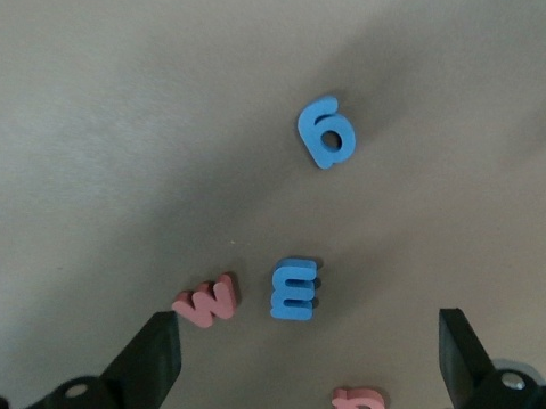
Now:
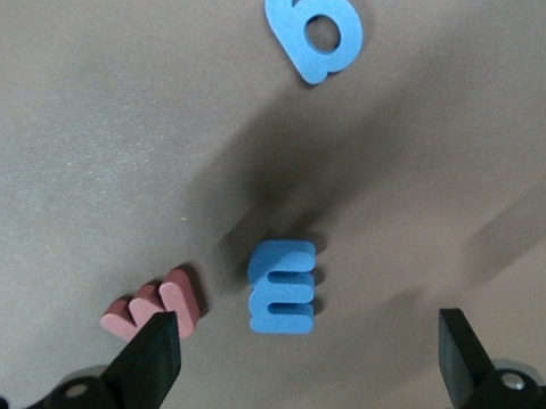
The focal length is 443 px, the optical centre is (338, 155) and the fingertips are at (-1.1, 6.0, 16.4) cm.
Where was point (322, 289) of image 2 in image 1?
[319, 291]
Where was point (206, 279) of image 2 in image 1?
[243, 281]
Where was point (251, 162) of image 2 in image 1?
[279, 210]
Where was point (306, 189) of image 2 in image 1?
[314, 228]
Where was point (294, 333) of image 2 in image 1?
[299, 320]
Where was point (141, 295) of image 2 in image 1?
[200, 290]
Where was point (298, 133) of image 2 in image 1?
[311, 196]
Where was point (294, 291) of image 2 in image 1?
[301, 292]
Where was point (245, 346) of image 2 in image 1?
[265, 327]
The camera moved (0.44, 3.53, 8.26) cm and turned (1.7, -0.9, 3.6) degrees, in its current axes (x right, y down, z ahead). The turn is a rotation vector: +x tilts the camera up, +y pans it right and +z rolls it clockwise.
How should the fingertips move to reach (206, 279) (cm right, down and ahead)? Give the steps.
Match in image 1: (243, 281)
Lens distortion: small
Without the rotation = (243, 281) rotated by (-1.7, 0.9, -3.6) degrees = (258, 300)
Shift in x = 258 - 206 = 52 px
Pixels from centre = 258 - 338 = -80 px
Depth = (focal length * move right - pixels from centre * move ahead) / shift = (443 * 0.44 - (-80) * 8.26) / 52 = (194.92 - (-660.8)) / 52 = 855.72 / 52 = 16.5 cm
Right of the camera = (x - centre x) * depth / focal length = (206 - 338) * 16.5 / 443 = -4.9 cm
Down from the camera = (y - centre y) * depth / focal length = (279 - 155) * 16.5 / 443 = 4.6 cm
Offset = (right, down, depth) - fingertips = (-4.9, 4.6, 16.5) - (-1.1, 6.0, 16.4) = (-3.8, -1.4, 0.1) cm
Between the fingers? maybe
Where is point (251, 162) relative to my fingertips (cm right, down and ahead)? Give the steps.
Match in image 1: (279, 210)
Lens distortion: small
Without the rotation = (279, 210) rotated by (-1.7, 0.9, -3.6) degrees = (290, 227)
Shift in y = 227 - 162 = 65 px
Pixels from centre = 227 - 155 = 72 px
Depth = (focal length * move down - pixels from centre * move ahead) / shift = (443 * 3.53 - 72 * 8.26) / 65 = (1563.79 - 594.72) / 65 = 969.07 / 65 = 14.9 cm
Right of the camera = (x - centre x) * depth / focal length = (251 - 338) * 14.9 / 443 = -2.9 cm
Down from the camera = (y - centre y) * depth / focal length = (162 - 155) * 14.9 / 443 = 0.2 cm
Offset = (right, down, depth) - fingertips = (-2.9, 0.2, 14.9) - (-1.1, 6.0, 16.4) = (-1.8, -5.8, -1.5) cm
Between the fingers? no
